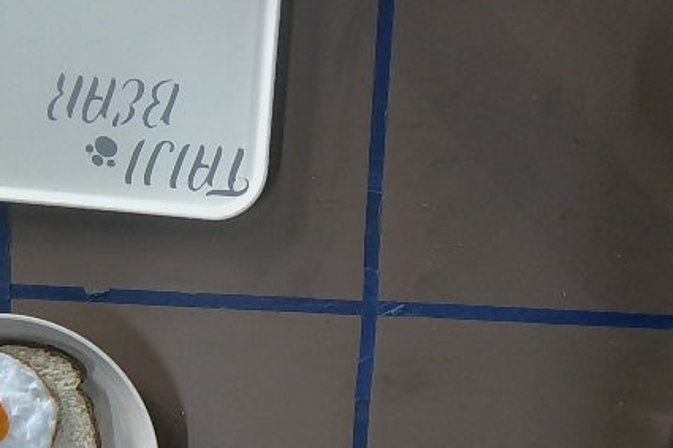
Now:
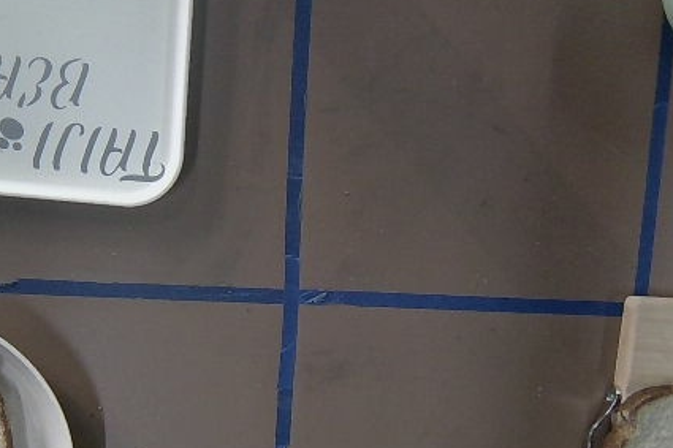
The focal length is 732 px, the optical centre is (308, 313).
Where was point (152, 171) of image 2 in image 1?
[237, 186]
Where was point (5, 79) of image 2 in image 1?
[101, 100]
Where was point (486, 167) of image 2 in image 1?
[567, 180]
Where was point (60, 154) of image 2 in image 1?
[151, 170]
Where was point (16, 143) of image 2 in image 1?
[110, 160]
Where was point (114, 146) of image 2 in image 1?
[202, 162]
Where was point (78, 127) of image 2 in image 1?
[168, 144]
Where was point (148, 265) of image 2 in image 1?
[231, 276]
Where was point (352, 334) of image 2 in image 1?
[429, 346]
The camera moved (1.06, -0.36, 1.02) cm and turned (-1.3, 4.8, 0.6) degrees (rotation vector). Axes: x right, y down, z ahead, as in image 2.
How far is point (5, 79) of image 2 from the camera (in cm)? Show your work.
Same point in image 1: (101, 100)
Lens distortion: small
Without the rotation = (101, 100) rotated by (1.3, -4.8, -0.6) degrees = (29, 78)
Parallax in x = 29 − 5 = 24 px
Pixels from centre = 29 − 308 = -279 px
Depth = (focal length × move right − pixels from centre × move ahead) / parallax = (732 × 1.06 − (-279) × 1.02) / 24 = (775.92 − (-284.58)) / 24 = 1060.5 / 24 = 44.2 cm
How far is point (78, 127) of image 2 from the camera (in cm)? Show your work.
Same point in image 1: (168, 144)
Lens distortion: small
Without the rotation = (168, 144) rotated by (1.3, -4.8, -0.6) degrees = (100, 125)
Parallax in x = 100 − 78 = 22 px
Pixels from centre = 100 − 308 = -208 px
Depth = (focal length × move right − pixels from centre × move ahead) / parallax = (732 × 1.06 − (-208) × 1.02) / 22 = (775.92 − (-212.16)) / 22 = 988.08 / 22 = 44.9 cm
